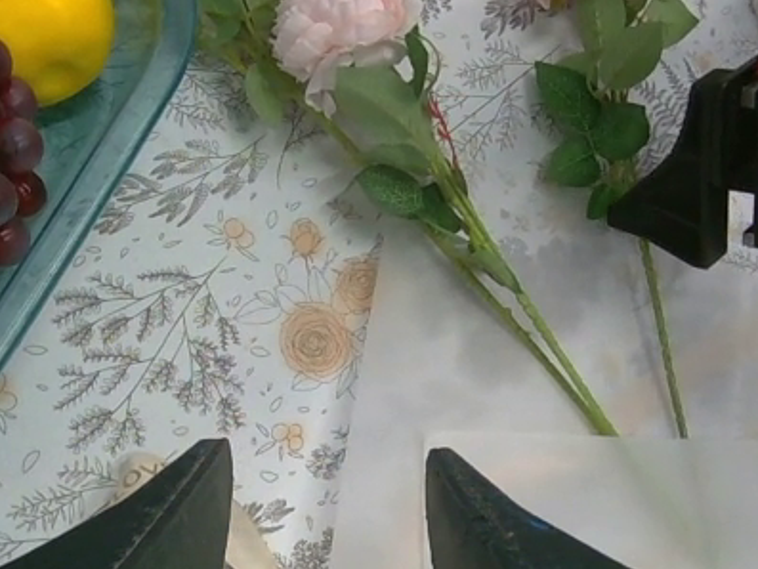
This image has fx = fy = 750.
gripper advance to level with the pink rose seen at (x=344, y=18) - 25.5 centimeters
fingertip-to-pink rose seen at (x=344, y=18) lateral offset - right by 0.5 centimeters
